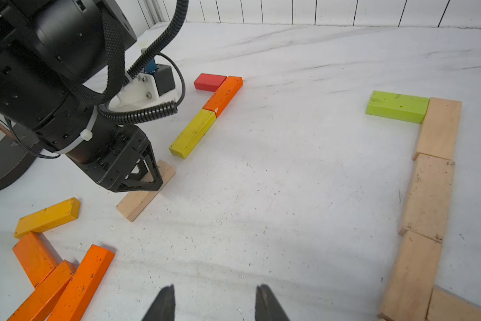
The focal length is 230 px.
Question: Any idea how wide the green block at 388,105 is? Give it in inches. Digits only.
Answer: 1.2

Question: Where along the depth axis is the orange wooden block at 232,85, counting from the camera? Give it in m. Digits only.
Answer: 0.410

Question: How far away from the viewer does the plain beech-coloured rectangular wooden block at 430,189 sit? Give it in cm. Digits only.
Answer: 22.2

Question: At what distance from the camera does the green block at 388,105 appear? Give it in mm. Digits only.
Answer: 295

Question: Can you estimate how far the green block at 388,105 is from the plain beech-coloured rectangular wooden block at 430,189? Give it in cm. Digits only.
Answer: 11.8

